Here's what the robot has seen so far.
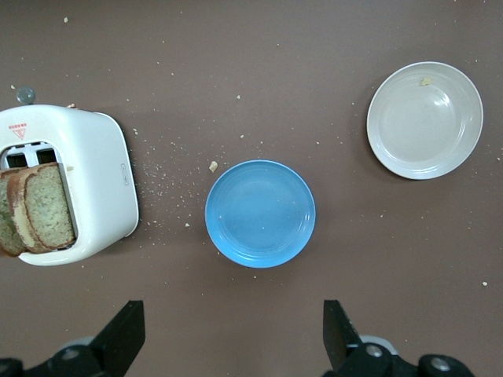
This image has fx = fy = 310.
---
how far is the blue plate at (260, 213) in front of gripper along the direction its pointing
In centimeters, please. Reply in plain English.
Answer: Estimated 40.3 centimetres.
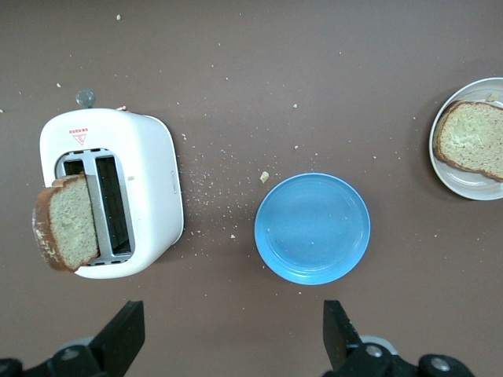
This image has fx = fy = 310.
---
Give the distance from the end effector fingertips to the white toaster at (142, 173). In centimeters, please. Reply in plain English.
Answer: Roughly 27.1 centimetres.
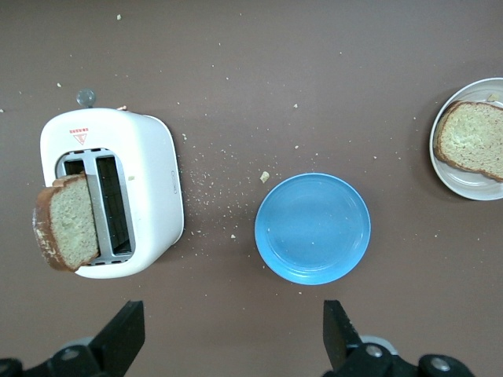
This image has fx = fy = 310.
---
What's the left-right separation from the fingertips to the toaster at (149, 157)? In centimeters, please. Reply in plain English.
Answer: Close to 12.9 centimetres left.
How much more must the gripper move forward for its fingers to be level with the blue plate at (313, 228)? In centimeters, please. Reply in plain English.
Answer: That'd be 37.7 centimetres.
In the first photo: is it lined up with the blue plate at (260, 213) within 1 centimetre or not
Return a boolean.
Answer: false
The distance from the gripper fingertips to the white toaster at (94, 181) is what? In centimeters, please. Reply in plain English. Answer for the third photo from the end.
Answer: About 35.1 centimetres from the white toaster at (94, 181).
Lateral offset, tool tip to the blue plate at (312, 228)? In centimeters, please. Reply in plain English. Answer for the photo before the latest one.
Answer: That's 11.3 centimetres right.
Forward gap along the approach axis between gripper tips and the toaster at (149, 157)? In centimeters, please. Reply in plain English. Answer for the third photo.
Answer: About 24.8 centimetres, forward only.
